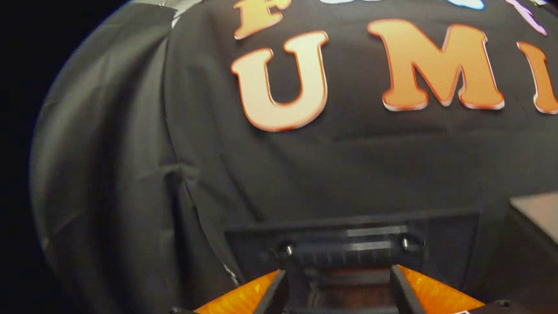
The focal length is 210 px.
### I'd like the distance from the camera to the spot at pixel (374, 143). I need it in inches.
20.5in

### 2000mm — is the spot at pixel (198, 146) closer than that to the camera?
Yep

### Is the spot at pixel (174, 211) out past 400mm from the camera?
Yep

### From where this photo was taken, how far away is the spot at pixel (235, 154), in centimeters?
73.2cm

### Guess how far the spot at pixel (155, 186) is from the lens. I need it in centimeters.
63.3cm

